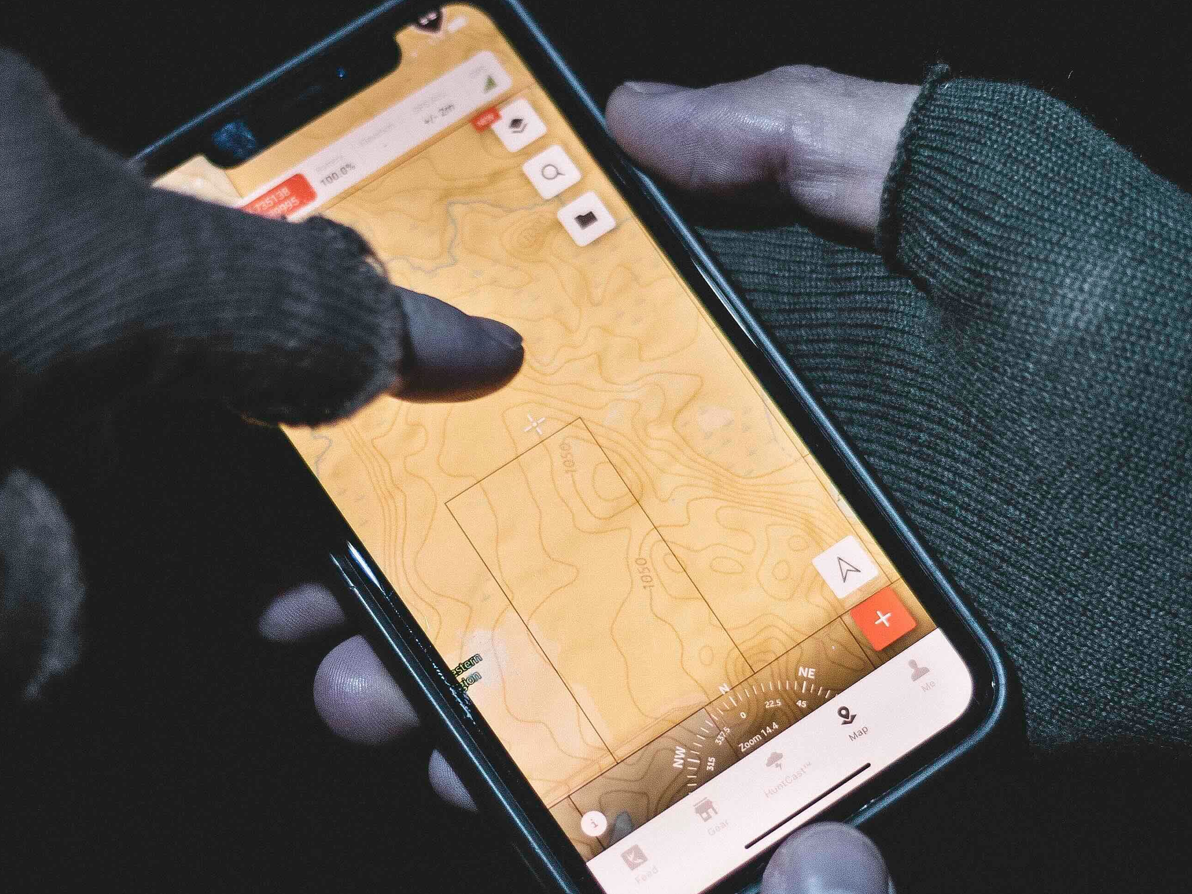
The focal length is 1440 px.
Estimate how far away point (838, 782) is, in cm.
20.9
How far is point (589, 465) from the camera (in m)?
0.214
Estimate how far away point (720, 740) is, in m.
0.210
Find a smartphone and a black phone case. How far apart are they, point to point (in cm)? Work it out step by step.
Smartphone: at (593, 482), depth ≈ 21.4 cm
Black phone case: at (784, 389), depth ≈ 21.6 cm
Gap across the image ≈ 3.2 cm
Depth gap = 21.6 - 21.4 = 0.2 cm
Straight-line distance = √(gap across the image² + depth gap²) = √(3.2² + 0.2²) = 3.2 cm
